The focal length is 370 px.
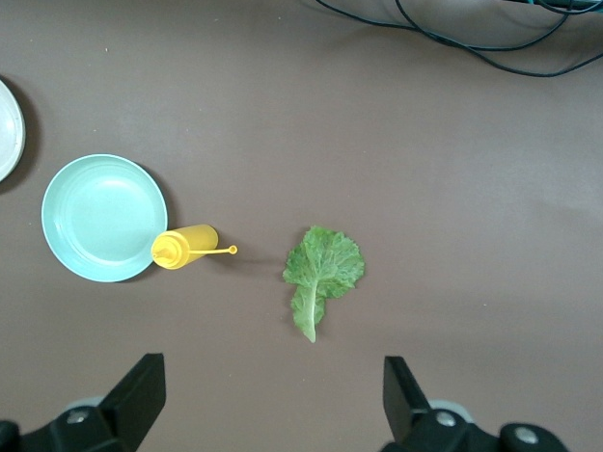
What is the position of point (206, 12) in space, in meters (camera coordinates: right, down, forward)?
(-0.145, -0.328, 0.570)

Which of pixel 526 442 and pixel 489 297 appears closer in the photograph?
pixel 526 442

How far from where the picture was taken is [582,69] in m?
0.56

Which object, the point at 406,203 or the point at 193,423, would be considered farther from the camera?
the point at 193,423

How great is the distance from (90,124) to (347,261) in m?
0.46

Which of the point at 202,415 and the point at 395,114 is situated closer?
the point at 395,114

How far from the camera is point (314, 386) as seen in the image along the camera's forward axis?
2.003 feet

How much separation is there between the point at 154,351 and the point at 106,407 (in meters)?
0.55

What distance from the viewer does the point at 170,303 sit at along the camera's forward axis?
60.7 centimetres

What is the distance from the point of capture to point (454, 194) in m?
0.58

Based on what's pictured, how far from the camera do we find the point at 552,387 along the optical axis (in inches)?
23.53

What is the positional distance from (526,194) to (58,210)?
2.406 feet

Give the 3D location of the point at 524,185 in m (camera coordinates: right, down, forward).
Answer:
(0.346, -0.063, 0.576)

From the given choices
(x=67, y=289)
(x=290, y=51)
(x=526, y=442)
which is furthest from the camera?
(x=67, y=289)

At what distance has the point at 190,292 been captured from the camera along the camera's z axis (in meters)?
0.60

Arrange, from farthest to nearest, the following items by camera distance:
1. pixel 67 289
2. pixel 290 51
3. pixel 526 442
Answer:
pixel 67 289 > pixel 290 51 > pixel 526 442

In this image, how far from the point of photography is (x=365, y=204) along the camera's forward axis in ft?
1.92

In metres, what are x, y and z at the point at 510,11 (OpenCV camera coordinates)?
(0.314, -0.323, 0.556)

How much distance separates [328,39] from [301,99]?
0.327 ft

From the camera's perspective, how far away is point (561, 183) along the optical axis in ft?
1.88

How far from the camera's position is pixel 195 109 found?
58.2 cm

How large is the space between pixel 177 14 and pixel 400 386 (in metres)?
0.63

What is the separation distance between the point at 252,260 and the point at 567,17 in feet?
1.97
